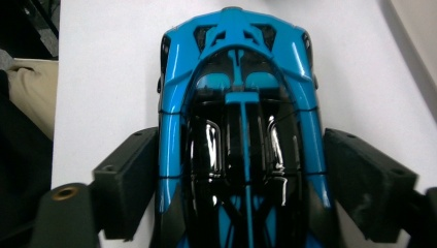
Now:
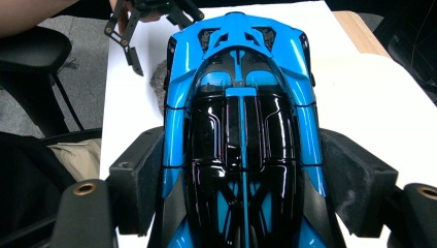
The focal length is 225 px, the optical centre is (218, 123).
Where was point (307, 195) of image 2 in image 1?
moved
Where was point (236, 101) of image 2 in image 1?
moved
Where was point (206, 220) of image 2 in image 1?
moved
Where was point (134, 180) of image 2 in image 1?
on the gripper
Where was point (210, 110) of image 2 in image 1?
moved
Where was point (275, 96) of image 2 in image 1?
moved
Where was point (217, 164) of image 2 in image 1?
moved
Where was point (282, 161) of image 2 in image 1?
moved
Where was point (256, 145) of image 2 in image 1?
moved
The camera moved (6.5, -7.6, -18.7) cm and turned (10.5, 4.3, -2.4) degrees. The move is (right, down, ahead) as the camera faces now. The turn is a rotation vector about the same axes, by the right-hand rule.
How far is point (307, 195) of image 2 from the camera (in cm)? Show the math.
Match in image 1: it moved, so can't triangulate
Estimated depth ≈ 7.7 cm
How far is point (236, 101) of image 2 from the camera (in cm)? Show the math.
Match in image 1: it moved, so can't triangulate
Estimated depth ≈ 8.4 cm
